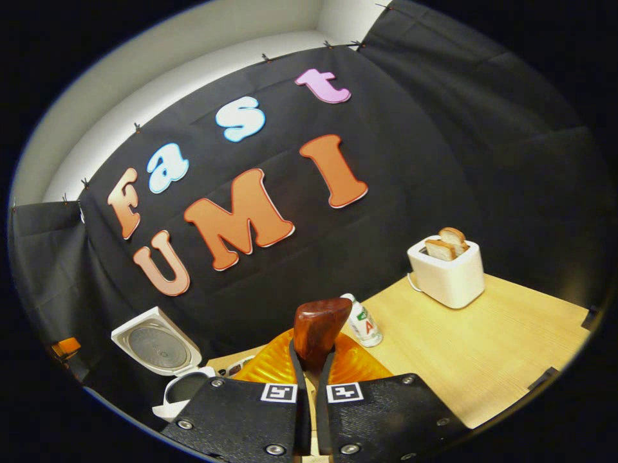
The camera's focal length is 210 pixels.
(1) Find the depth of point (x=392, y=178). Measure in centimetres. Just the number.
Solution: 71.8
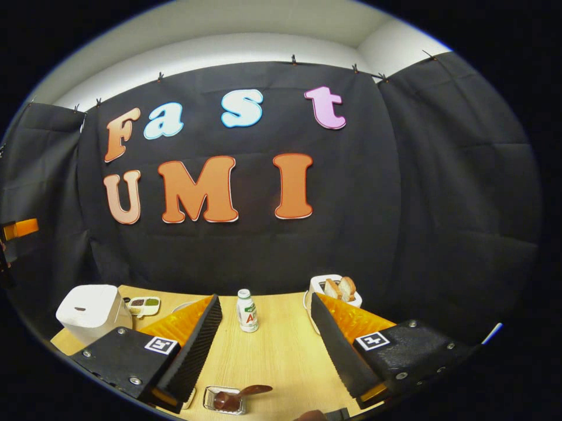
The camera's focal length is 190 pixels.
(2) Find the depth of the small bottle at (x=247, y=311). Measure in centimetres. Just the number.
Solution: 46.2
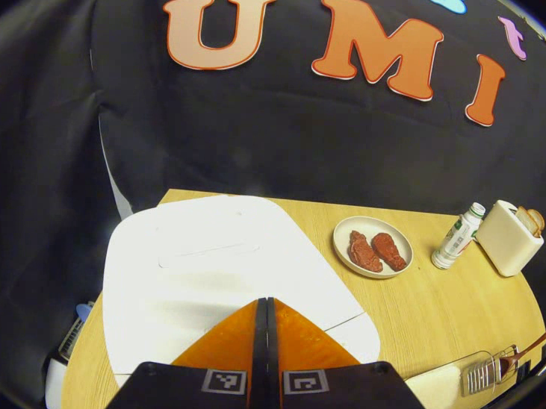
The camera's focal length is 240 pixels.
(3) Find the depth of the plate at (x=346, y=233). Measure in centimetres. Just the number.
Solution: 50.7
